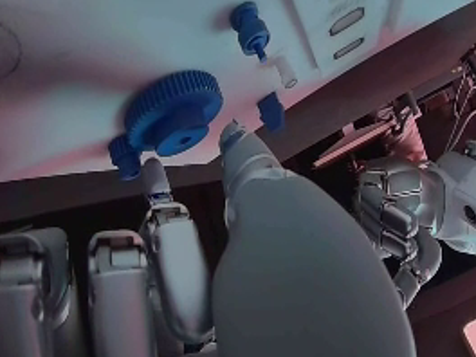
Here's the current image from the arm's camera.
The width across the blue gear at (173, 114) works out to 0.054 m.
